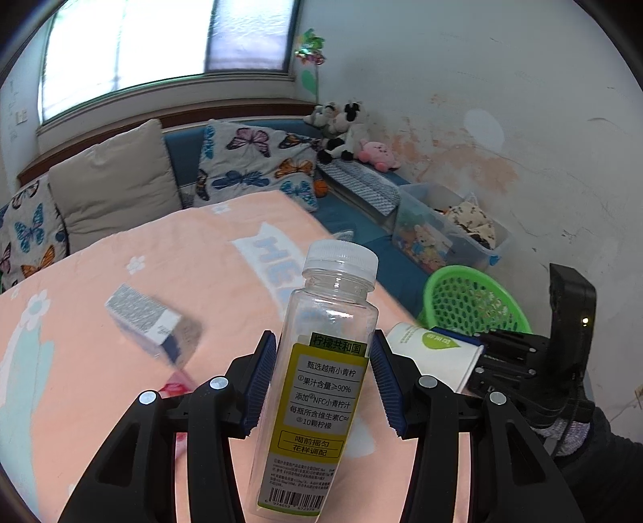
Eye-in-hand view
Query: Does the camera see pixel x=240, y=272 from a shorter distance than pixel x=336, y=154?
Result: yes
Query: Roughly how far is pixel x=233, y=158 from pixel x=445, y=127 in the actual scene? A rough figure will do.
Result: roughly 38 in
Query: depth of pixel x=233, y=158 relative to pixel x=156, y=156, how much more
A rough figure will do.
Result: roughly 8 in
